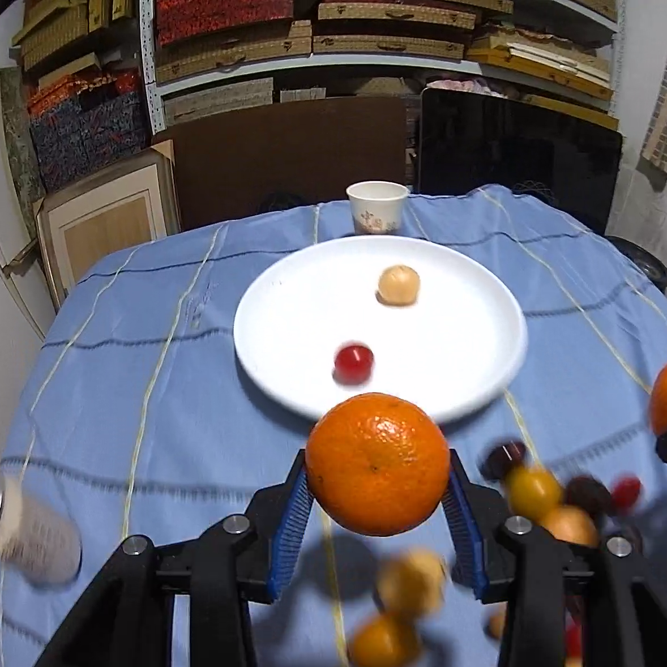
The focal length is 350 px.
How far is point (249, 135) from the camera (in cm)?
92.0
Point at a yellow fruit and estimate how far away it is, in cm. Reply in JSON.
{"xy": [385, 645], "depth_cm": 13.3}
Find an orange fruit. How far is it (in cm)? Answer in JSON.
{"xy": [376, 456], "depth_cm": 9.5}
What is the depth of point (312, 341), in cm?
31.0
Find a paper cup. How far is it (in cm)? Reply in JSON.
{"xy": [376, 202], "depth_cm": 35.7}
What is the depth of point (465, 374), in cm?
28.6
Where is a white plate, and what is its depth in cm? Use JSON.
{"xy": [448, 351], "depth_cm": 30.7}
